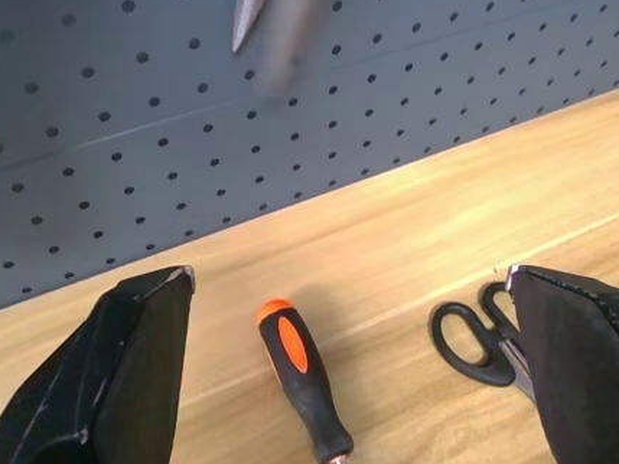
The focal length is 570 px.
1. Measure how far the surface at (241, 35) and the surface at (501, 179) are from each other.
20.1 centimetres
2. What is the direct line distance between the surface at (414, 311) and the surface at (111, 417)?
26.4 centimetres
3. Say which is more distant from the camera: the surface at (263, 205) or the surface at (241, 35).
The surface at (263, 205)
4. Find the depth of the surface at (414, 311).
31.6 centimetres
